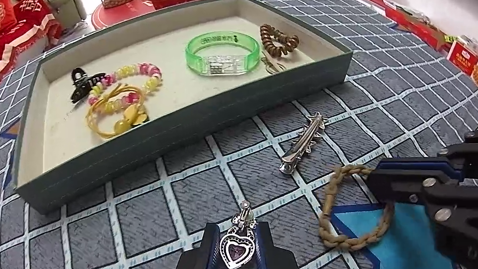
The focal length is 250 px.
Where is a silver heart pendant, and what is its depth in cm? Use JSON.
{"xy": [236, 249], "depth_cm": 12.4}
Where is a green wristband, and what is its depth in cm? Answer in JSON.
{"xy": [216, 65], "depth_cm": 20.7}
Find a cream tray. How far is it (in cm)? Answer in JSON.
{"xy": [87, 162], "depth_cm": 12.8}
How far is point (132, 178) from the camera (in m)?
0.155
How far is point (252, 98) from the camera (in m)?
0.169
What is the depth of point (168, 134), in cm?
15.2
